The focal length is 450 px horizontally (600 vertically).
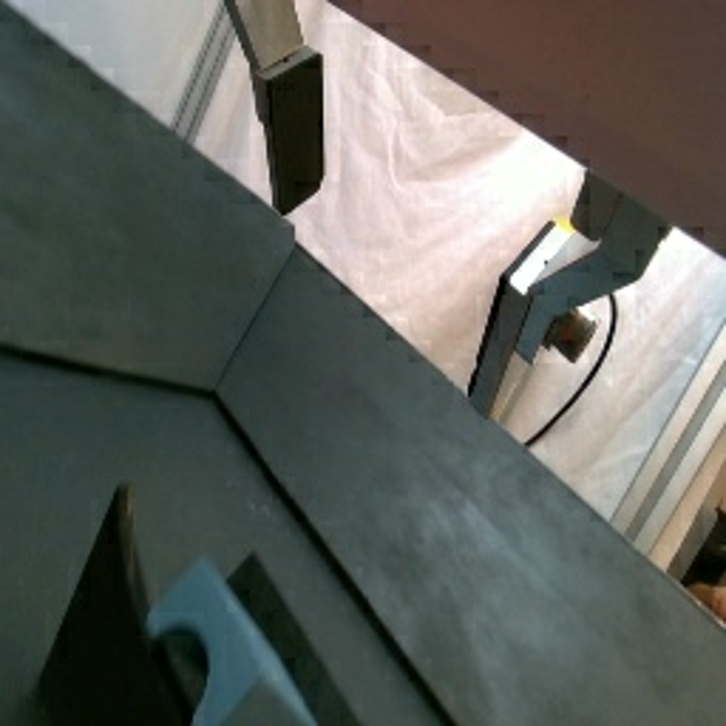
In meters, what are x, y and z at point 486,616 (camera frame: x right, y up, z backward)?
(0.104, -0.149, -0.350)

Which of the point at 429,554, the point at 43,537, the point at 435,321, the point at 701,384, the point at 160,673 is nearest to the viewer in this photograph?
the point at 160,673

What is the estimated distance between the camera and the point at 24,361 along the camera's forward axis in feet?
1.077

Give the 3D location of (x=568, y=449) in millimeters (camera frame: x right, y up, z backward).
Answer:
(246, -72, -507)

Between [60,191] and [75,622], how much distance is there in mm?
291

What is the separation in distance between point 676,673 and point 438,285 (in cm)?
41.7

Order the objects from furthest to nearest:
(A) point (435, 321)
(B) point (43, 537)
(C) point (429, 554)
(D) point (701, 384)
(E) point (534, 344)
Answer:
(A) point (435, 321), (D) point (701, 384), (C) point (429, 554), (B) point (43, 537), (E) point (534, 344)

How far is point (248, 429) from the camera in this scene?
0.448m

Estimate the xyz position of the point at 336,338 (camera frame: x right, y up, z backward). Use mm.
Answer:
(-22, 24, -521)

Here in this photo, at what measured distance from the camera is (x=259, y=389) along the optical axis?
0.476m

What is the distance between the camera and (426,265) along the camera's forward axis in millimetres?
649

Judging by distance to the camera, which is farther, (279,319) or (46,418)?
(279,319)

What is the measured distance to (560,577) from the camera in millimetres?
368

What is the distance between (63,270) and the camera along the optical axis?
35.5 centimetres

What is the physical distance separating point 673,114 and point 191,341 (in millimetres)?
446

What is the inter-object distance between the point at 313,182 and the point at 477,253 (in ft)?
1.683

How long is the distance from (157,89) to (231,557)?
811 millimetres

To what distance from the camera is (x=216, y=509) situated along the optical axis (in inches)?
13.50

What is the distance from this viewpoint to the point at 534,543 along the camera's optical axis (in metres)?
0.384

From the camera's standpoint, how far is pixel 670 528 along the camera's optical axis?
1.396ft

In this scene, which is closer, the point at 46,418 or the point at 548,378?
the point at 46,418

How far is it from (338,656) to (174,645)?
0.583 feet
